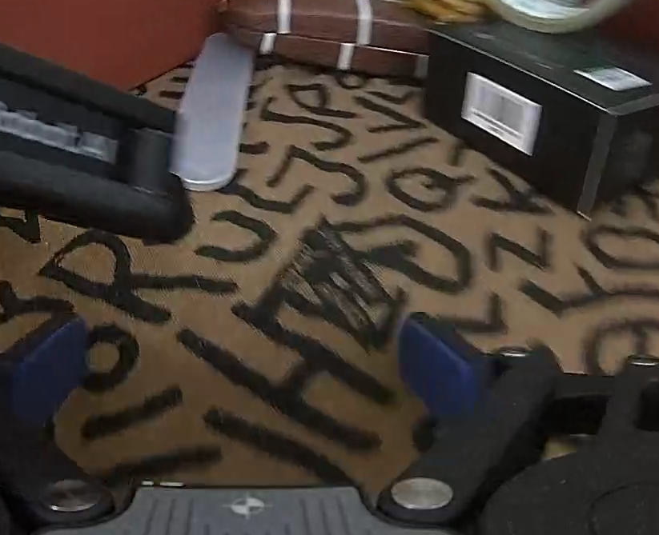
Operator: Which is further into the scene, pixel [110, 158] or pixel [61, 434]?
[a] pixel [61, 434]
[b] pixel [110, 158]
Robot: [a]
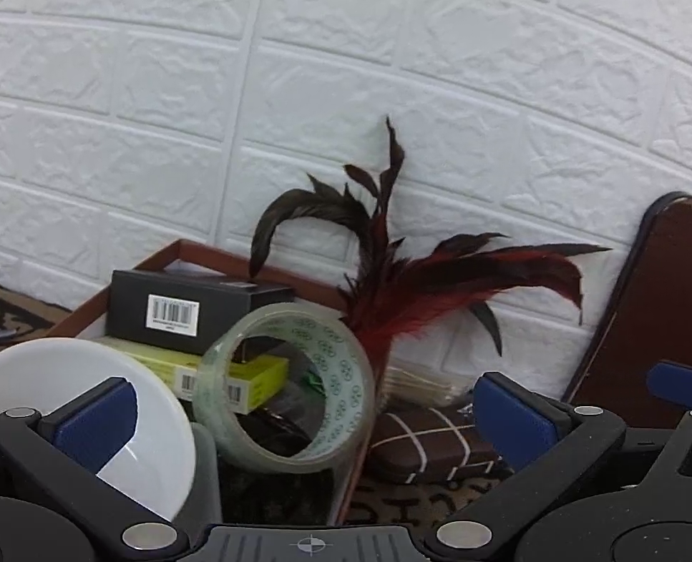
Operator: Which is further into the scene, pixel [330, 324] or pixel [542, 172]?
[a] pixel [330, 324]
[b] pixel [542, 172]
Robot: [b]
